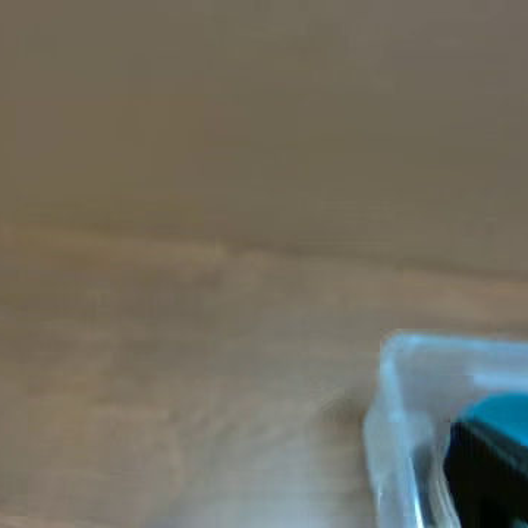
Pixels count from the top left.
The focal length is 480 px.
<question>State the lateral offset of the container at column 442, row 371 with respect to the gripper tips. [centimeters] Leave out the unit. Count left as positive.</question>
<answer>-20.4</answer>
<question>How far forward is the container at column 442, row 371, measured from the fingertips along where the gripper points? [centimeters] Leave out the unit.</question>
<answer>27.5</answer>
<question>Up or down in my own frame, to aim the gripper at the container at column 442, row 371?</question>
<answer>down</answer>
